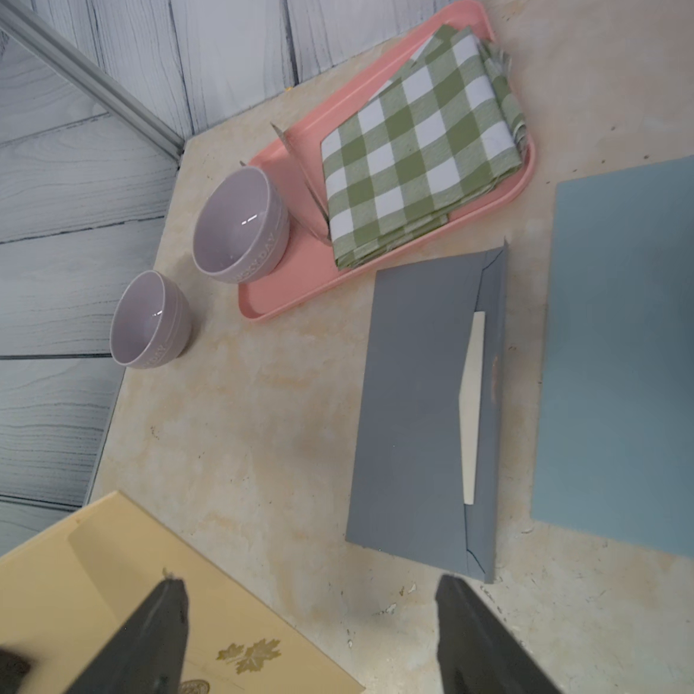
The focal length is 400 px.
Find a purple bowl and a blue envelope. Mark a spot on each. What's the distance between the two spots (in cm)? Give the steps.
Purple bowl: at (243, 220), depth ≈ 44.0 cm
Blue envelope: at (667, 462), depth ≈ 21.7 cm
Difference in the image plane ≈ 33.2 cm
Depth difference = 44.0 - 21.7 = 22.3 cm
Straight-line distance = √(difference in the image plane² + depth difference²) = √(33.2² + 22.3²) = 40.0 cm
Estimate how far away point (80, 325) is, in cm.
60.4
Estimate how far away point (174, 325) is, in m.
0.456
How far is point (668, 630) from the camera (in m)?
0.202
